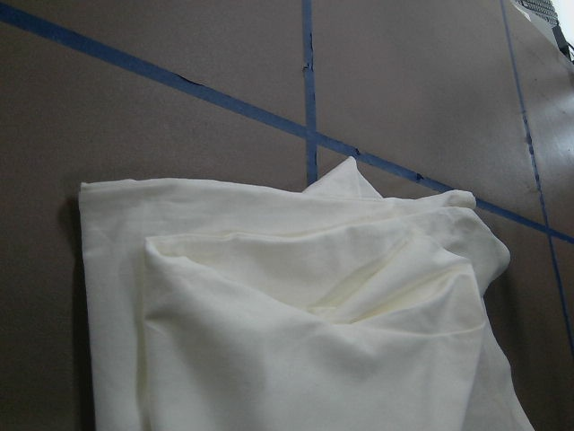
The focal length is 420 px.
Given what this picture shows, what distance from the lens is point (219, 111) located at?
257 millimetres

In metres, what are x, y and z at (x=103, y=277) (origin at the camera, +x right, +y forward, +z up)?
(-0.081, 0.184, -0.026)

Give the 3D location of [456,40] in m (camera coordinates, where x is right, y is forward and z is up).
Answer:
(0.208, 0.510, 0.217)

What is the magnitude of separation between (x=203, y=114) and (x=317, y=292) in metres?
0.127

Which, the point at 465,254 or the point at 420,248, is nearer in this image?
the point at 420,248

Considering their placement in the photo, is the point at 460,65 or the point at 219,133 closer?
the point at 219,133

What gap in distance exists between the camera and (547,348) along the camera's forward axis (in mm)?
446

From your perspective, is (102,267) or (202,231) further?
(202,231)

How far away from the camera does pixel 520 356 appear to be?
40.7cm

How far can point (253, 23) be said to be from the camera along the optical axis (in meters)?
0.295

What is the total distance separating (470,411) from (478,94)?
362mm

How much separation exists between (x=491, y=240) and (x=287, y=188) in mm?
203

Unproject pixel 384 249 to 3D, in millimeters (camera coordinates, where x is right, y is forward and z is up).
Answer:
(68, 292, -22)

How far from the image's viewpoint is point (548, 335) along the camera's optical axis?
17.92 inches

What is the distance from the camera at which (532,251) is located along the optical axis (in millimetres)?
485

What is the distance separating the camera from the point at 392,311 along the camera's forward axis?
0.268 metres

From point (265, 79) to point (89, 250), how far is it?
0.167 meters

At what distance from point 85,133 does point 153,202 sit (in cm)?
4.7

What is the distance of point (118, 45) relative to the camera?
22.6cm

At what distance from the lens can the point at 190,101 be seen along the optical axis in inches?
9.66

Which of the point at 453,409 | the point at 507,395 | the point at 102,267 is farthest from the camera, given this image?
the point at 507,395

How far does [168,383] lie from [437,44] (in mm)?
453

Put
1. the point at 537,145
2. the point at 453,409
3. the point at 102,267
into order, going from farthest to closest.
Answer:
the point at 537,145, the point at 453,409, the point at 102,267
